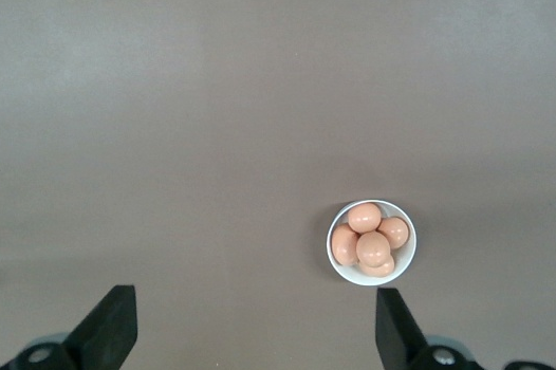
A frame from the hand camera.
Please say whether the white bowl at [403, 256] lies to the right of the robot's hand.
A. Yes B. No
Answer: A
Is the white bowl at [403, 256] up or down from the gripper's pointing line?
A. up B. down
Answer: B
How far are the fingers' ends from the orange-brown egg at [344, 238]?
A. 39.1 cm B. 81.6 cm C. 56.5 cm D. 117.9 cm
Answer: A
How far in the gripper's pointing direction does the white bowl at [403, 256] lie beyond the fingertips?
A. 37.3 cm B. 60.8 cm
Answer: A
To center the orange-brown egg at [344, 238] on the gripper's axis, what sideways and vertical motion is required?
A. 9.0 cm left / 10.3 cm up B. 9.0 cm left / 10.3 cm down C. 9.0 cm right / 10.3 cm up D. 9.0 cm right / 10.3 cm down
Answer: D
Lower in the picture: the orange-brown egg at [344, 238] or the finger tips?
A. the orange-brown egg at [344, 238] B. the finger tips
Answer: B
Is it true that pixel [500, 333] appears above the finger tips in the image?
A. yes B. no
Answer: B
